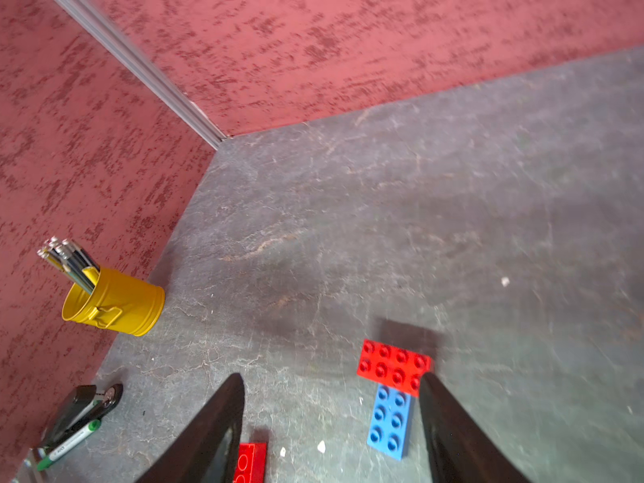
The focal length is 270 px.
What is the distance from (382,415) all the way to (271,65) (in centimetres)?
53.5

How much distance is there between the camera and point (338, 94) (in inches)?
19.73

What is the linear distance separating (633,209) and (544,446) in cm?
20.5

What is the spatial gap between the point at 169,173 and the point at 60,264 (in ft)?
1.08

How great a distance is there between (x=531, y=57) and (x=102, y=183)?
0.78 m

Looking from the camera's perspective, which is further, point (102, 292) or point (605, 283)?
point (102, 292)

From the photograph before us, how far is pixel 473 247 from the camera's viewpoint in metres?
0.29

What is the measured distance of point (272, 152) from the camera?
0.58 meters

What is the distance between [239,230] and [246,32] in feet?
1.04

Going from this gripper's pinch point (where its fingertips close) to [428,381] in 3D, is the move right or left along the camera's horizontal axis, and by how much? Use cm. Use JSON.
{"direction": "right", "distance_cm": 3.1}

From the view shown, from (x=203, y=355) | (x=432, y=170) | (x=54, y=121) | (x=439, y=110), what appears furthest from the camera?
(x=54, y=121)

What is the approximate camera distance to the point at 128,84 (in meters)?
0.60

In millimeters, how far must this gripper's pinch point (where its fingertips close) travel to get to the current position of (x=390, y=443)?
188

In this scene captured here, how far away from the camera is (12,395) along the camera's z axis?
51.4 cm

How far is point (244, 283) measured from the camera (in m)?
0.45

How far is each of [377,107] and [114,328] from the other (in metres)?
0.58

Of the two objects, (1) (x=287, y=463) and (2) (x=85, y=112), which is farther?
(2) (x=85, y=112)

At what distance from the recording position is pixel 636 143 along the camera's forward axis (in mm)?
249

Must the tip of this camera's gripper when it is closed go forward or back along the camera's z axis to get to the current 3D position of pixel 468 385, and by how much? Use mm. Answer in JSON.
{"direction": "forward", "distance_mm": 143}

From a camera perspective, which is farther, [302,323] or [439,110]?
[439,110]

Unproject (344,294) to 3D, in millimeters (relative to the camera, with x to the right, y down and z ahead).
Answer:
(29, 61, 343)

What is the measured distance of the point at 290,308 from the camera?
376 millimetres

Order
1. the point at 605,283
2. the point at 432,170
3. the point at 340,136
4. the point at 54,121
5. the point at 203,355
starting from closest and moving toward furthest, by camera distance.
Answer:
the point at 605,283 < the point at 432,170 < the point at 203,355 < the point at 340,136 < the point at 54,121

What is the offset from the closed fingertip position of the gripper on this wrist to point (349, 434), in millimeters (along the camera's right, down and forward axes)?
(23, 131, 177)

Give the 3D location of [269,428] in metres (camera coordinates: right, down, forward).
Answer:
(-0.060, 0.201, 0.318)

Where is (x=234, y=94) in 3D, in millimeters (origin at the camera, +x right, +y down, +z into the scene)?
(-194, -305, 605)

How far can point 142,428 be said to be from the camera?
420 millimetres
